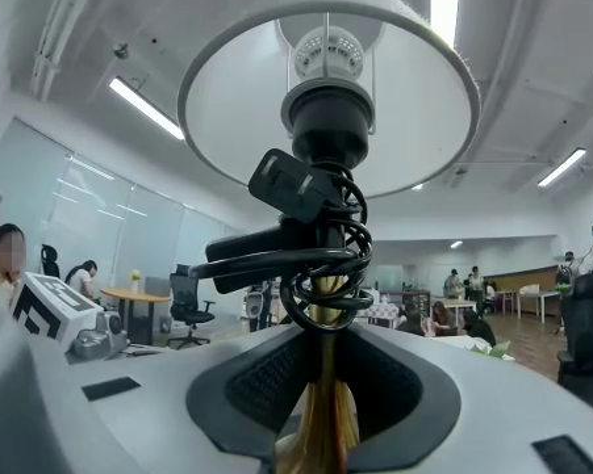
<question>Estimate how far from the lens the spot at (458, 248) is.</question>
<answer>165.9 in.</answer>
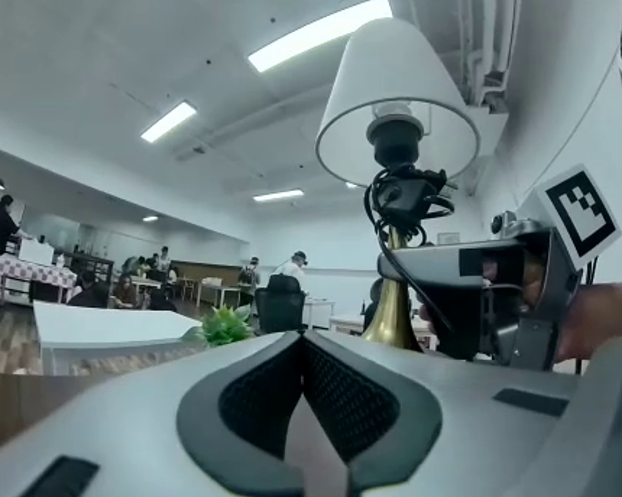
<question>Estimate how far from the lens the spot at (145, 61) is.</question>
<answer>69.0 in.</answer>
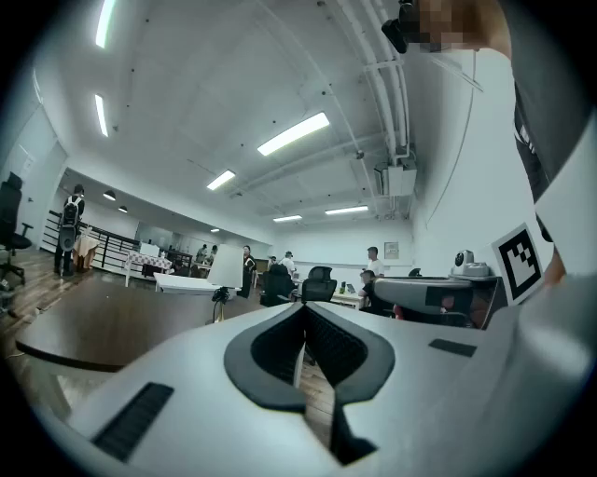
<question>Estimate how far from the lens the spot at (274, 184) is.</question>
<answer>155.6 in.</answer>
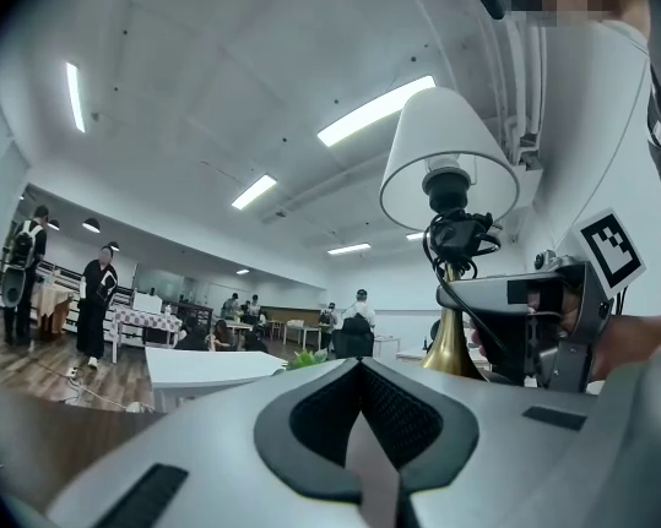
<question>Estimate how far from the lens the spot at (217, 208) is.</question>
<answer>145.6 in.</answer>
